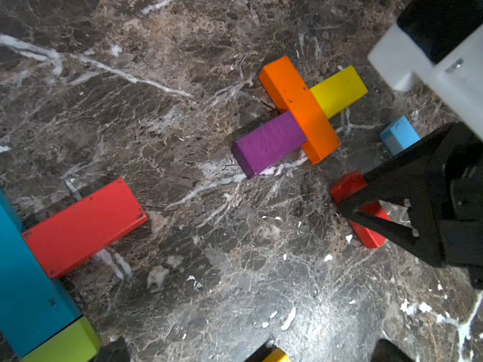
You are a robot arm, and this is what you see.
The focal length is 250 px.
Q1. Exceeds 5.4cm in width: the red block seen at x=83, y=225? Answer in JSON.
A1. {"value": false}

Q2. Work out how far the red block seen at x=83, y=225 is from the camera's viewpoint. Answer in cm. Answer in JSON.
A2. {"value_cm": 14.8}

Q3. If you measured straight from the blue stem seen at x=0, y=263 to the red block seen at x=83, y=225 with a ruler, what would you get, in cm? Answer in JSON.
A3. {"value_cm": 4.2}

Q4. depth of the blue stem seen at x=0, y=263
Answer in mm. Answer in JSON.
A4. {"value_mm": 133}

